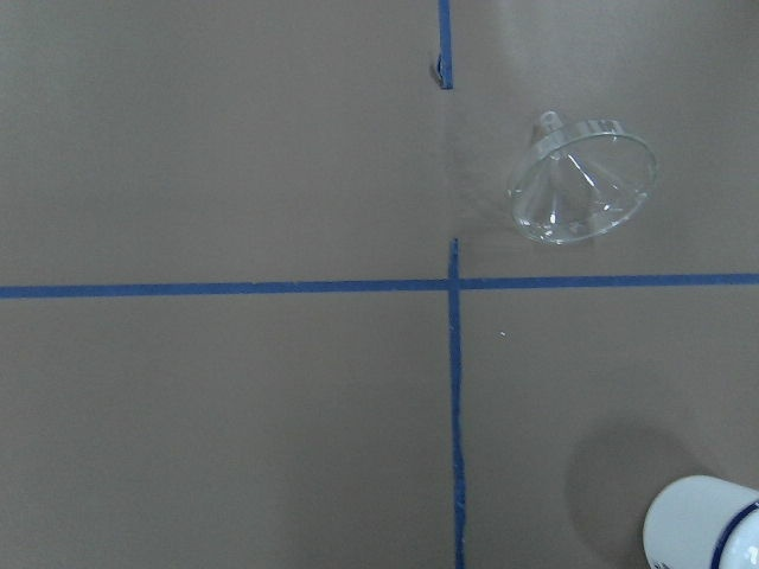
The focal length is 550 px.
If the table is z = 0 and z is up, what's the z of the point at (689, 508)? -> 1.6 in.
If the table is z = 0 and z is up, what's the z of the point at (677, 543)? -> 1.9 in.
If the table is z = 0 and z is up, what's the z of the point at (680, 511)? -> 1.5 in.
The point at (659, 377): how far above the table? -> 0.0 in.
